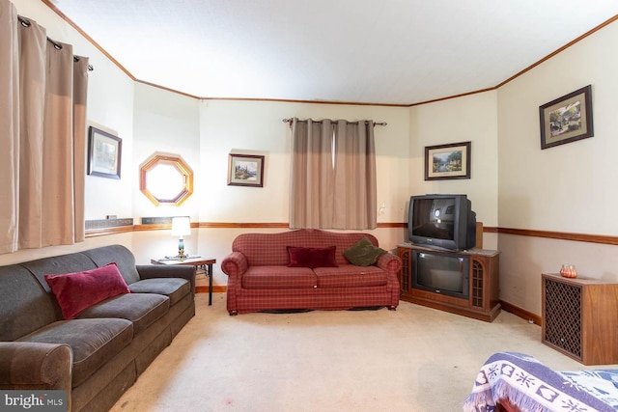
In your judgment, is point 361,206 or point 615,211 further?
point 361,206

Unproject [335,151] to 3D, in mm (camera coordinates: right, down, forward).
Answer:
(393, -801, 3980)

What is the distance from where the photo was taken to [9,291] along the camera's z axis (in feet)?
5.35

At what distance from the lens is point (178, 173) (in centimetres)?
372

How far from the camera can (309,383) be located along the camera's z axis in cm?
186

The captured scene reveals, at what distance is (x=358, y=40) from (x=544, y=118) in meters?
2.12

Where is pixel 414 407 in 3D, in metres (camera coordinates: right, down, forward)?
(0.64, 1.23, 1.63)

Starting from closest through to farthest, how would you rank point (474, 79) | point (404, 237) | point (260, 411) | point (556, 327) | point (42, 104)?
point (260, 411), point (42, 104), point (556, 327), point (474, 79), point (404, 237)

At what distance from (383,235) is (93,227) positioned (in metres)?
3.60

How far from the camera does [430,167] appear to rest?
12.9ft

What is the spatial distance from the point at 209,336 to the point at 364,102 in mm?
3670

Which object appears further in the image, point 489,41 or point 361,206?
point 361,206

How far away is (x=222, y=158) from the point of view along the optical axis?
395cm

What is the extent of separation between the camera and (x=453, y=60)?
2895mm

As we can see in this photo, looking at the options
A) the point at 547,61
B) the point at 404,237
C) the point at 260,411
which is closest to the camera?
the point at 260,411

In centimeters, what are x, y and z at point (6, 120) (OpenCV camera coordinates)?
(-186, -53, 165)

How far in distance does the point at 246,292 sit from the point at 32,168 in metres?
2.10

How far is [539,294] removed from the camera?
2.88 m

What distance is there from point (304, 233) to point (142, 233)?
6.88ft

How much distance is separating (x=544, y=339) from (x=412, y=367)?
1409mm

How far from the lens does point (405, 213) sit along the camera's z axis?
414 cm

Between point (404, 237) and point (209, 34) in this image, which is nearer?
point (209, 34)

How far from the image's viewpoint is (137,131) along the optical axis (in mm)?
3389
